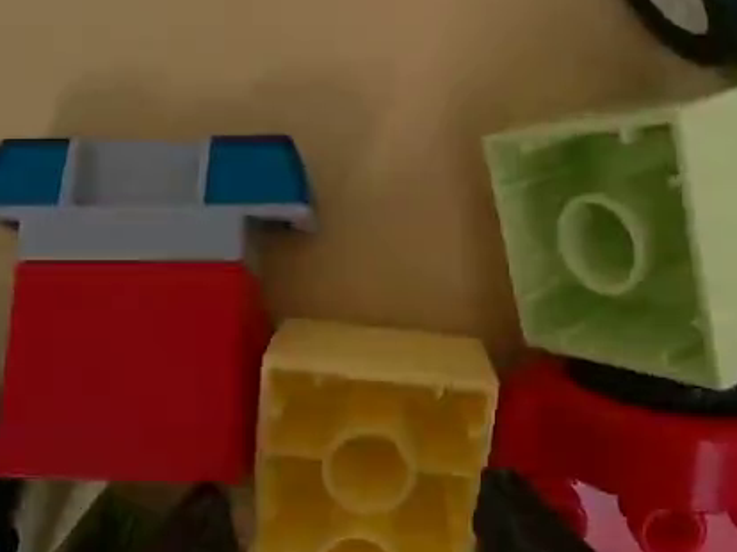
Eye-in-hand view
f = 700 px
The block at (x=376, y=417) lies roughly 0.6 inches from the fingertips.
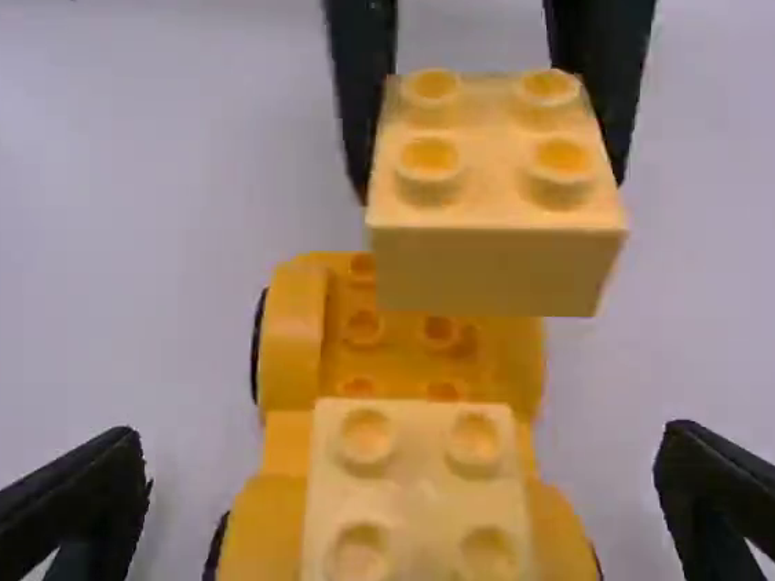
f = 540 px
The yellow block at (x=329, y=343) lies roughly 1.1 inches from the fingertips.
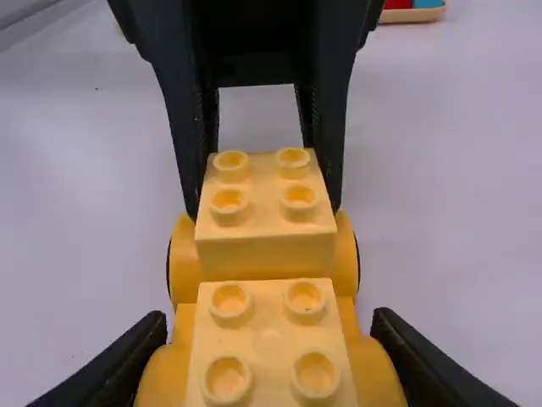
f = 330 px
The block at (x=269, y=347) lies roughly 1.2 inches from the fingertips.
